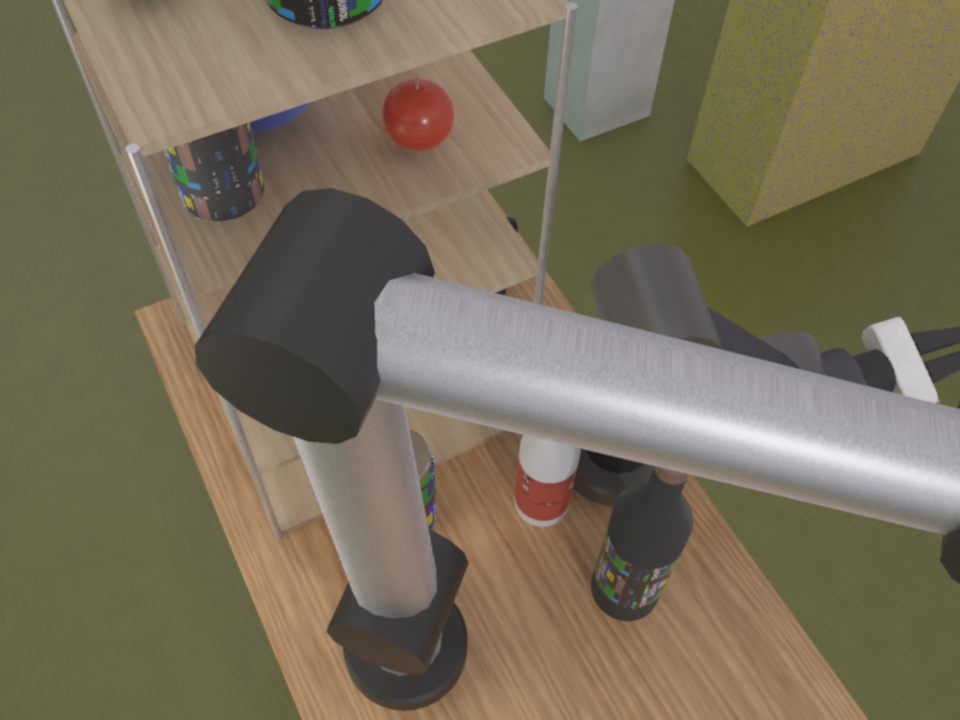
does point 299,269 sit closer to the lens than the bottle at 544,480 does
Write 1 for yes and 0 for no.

1

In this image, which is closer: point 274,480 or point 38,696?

Point 274,480.

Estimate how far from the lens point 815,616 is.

Roughly 1957 millimeters.

